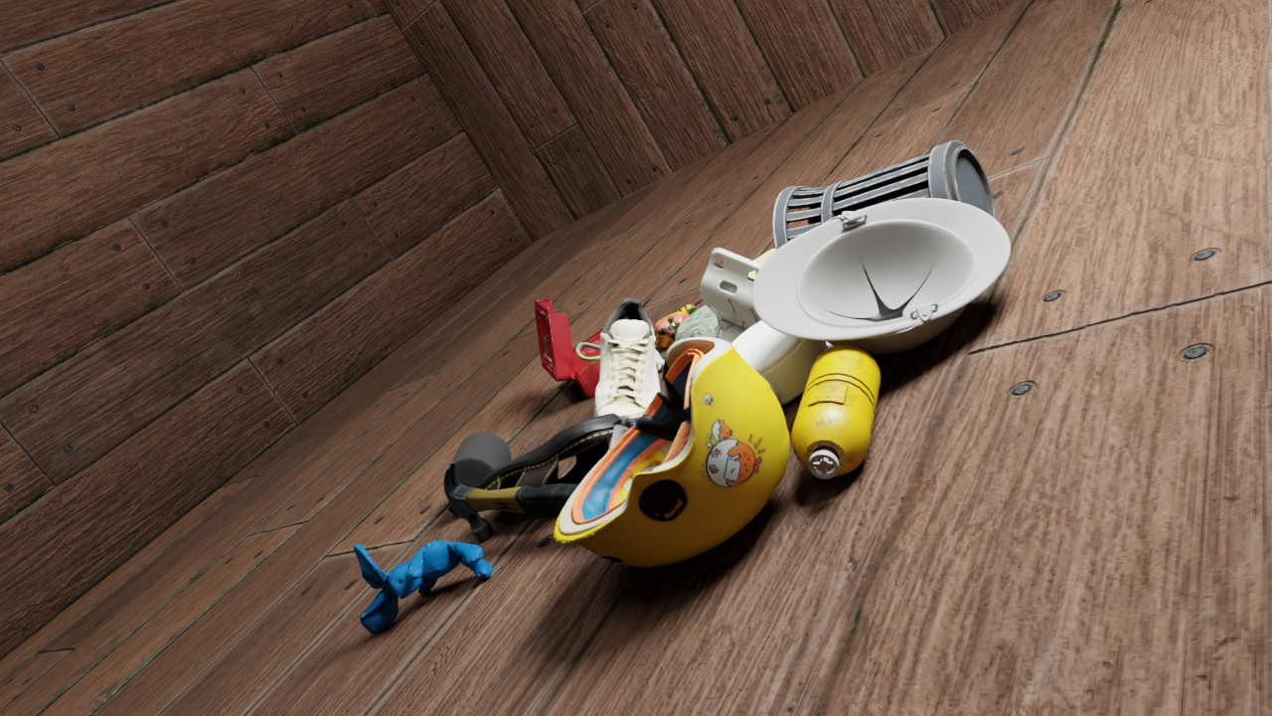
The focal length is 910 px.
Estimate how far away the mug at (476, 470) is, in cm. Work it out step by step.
Opposite edges: (444, 491), (506, 442)
Real span across the line of sight ~ 11.3 cm
Span in the image = sqrt((506 - 444)**2 + (491 - 442)**2) = 79 px
Depth = focal length * real span / span in the image = 910 * 11.3 / 79 = 130.2 cm
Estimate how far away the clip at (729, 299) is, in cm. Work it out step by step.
Opposite edges: (732, 251), (732, 340)
Real span across the line of sight ~ 11.7 cm
Span in the image = 340 - 251 = 89 px
Depth = focal length * real span / span in the image = 910 * 11.7 / 89 = 119.6 cm
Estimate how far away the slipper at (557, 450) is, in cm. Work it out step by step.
Opposite edges: (483, 488), (614, 414)
Real span across the line of sight ~ 18.7 cm
Span in the image = sqrt((614 - 483)**2 + (488 - 414)**2) = 150 px
Depth = focal length * real span / span in the image = 910 * 18.7 / 150 = 113.4 cm
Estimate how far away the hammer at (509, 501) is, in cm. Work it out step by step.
Opposite edges: (443, 480), (566, 500)
Real span across the line of sight ~ 14.3 cm
Span in the image = sqrt((566 - 443)**2 + (500 - 480)**2) = 125 px
Depth = focal length * real span / span in the image = 910 * 14.3 / 125 = 104.1 cm
